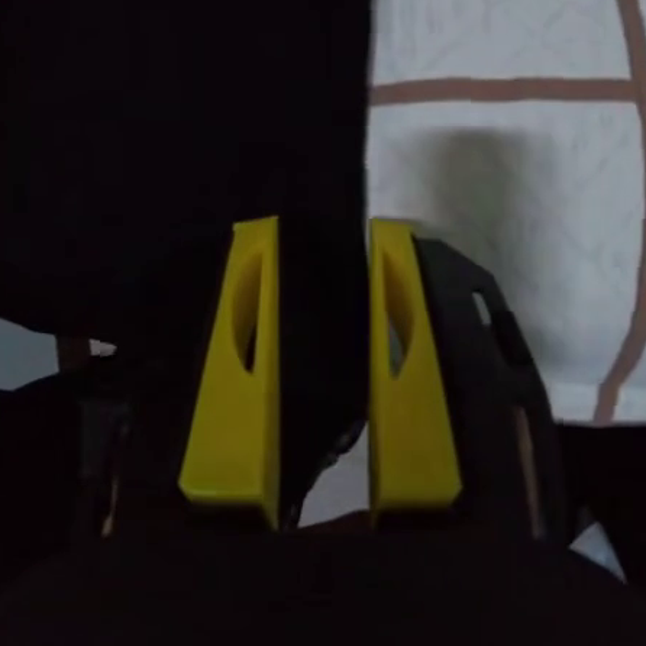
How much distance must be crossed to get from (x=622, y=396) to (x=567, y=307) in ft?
0.322

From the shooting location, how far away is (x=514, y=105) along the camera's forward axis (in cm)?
19.5

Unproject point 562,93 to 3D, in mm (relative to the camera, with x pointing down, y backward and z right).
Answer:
(-126, -183, 136)

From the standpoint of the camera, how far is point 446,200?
22.7 cm

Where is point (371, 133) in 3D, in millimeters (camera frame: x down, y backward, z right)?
(-117, -237, 30)

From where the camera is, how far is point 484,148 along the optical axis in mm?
209

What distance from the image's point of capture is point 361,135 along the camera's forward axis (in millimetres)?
244

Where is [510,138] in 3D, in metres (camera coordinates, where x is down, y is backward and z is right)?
(-0.102, -0.202, 0.107)

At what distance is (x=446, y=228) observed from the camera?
232 mm

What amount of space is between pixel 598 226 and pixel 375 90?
0.159 m

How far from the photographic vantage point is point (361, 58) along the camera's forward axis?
0.229 metres

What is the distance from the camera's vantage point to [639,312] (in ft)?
0.673

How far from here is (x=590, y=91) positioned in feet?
0.580

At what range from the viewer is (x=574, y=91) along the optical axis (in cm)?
18.0
